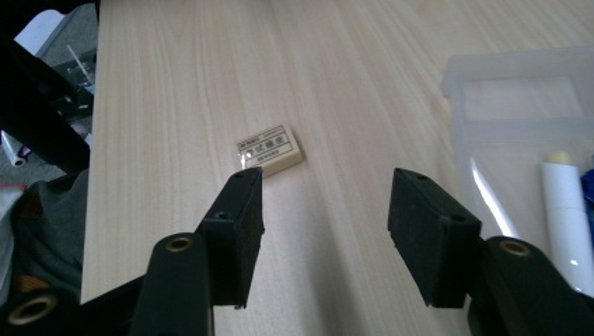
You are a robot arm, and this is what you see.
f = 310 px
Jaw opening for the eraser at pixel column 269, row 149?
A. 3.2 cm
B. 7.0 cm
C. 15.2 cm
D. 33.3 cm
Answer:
A
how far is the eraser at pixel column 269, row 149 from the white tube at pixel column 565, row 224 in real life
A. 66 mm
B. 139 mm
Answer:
B
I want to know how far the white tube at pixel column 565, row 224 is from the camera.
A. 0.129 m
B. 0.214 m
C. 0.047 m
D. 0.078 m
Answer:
A
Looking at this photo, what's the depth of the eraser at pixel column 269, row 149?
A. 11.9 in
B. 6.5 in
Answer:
B
